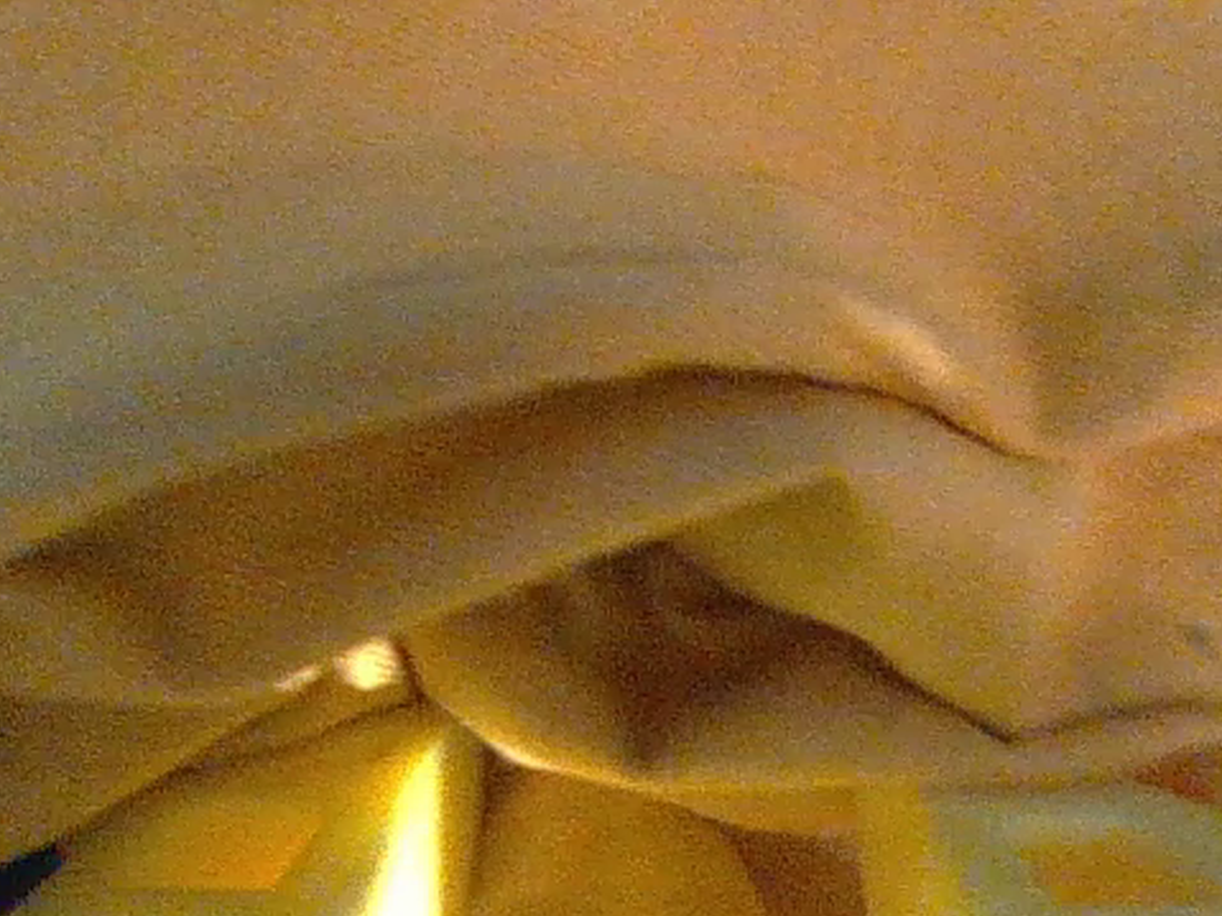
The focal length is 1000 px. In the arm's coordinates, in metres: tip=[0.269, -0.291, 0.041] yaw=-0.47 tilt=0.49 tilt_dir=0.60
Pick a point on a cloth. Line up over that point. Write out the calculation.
Cloth: pixel (503, 317)
Where the gripper would land: (666, 759)
Offset right in the picture ≈ -0.017 m
Offset up in the picture ≈ 0.041 m
Picture right, in the arm's axes = (cos(yaw), sin(yaw)) = (cos(-0.47), sin(-0.47)) = (0.892, -0.453)
Picture up, in the arm's axes = (-sin(yaw), cos(yaw)) = (0.453, 0.892)
Move = offset right × picture right + offset up × picture up = -0.017 × (0.892, -0.453) + 0.041 × (0.453, 0.892) = (0.003, 0.044) m
Goal = tip + move = (0.269, -0.291) + (0.003, 0.044) = (0.272, -0.247) m
Length of the move = √(0.003² + 0.044²) = 0.044 m
Lined up already (within 0.02 m)? 0.044 ≥ 0.02, so no
